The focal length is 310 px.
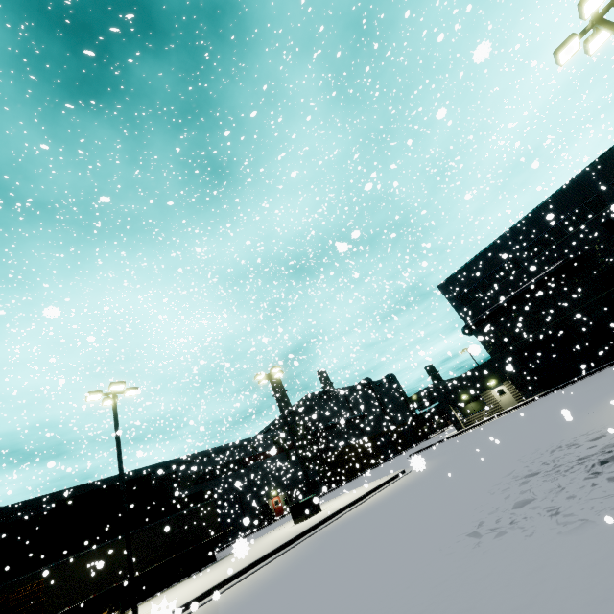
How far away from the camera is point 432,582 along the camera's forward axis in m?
4.16

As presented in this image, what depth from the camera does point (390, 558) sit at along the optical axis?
584 centimetres

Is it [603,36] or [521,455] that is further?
[603,36]

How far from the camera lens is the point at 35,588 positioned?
12.2m

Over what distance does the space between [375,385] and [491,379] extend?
42373 millimetres

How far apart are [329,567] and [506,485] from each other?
14.8 ft

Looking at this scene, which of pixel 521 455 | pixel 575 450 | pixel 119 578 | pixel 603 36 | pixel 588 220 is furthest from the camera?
pixel 588 220

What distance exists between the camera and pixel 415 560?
5184 mm

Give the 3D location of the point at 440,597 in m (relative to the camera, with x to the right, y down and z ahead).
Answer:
(1.61, 3.50, 3.70)

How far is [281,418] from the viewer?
62.9m

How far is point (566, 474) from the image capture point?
18.9 feet

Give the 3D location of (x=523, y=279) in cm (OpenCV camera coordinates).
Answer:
(2214, -280, 3142)

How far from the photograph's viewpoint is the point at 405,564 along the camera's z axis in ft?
17.2

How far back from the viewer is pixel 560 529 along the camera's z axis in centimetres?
392

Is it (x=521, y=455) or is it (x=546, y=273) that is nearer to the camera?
(x=521, y=455)

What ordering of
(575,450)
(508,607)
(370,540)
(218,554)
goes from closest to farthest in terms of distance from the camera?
(508,607), (575,450), (370,540), (218,554)

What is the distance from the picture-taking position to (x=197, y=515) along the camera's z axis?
22.9 meters

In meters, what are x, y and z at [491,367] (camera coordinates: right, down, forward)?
(19.87, 6.55, 33.03)

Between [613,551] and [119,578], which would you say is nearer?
[613,551]

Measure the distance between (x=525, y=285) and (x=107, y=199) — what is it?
117ft

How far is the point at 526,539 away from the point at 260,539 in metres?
21.6

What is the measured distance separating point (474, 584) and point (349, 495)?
19.4m

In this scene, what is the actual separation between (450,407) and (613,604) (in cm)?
3731
